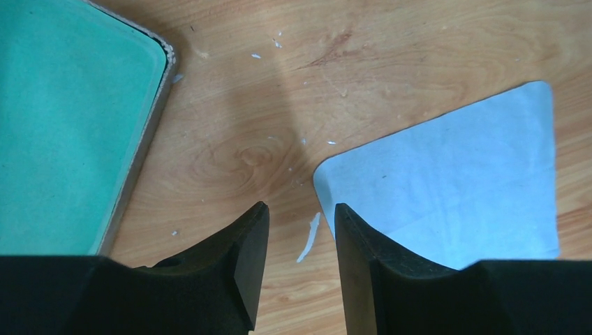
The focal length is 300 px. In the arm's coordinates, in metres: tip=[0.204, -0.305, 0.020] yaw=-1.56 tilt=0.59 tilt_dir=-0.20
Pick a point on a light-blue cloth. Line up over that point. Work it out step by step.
Light-blue cloth: at (454, 181)
Where the gripper would land: (297, 198)
Gap right in the picture ≈ 0.089 m
Gap up in the picture ≈ 0.007 m
Picture right, in the arm's axes = (cos(yaw), sin(yaw)) = (cos(-1.56), sin(-1.56)) = (0.011, -1.000)
Picture up, in the arm's axes = (-sin(yaw), cos(yaw)) = (1.000, 0.011)
Move = gap right · picture right + gap up · picture up = 0.089 · (0.011, -1.000) + 0.007 · (1.000, 0.011) = (0.008, -0.089) m
Target = tip + move = (0.204, -0.305) + (0.008, -0.089) = (0.212, -0.394) m
Length of the move = √(0.008² + (-0.089)²) = 0.089 m
Already lined up (within 0.02 m)? 0.089 ≥ 0.02, so no
